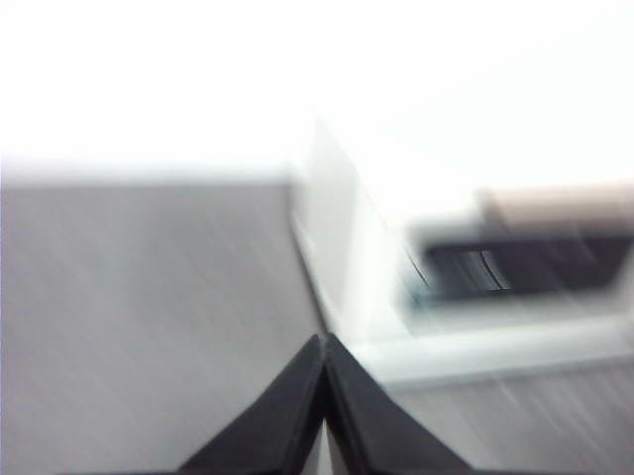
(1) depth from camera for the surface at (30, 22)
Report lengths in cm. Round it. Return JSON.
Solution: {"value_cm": 59}
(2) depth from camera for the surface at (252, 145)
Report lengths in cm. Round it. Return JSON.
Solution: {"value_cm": 76}
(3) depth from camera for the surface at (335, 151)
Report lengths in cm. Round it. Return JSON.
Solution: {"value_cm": 39}
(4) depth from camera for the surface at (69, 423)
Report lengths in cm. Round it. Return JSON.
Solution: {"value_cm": 36}
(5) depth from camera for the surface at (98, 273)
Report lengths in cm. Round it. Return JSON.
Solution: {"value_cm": 53}
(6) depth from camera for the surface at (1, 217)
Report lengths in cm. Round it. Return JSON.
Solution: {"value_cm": 62}
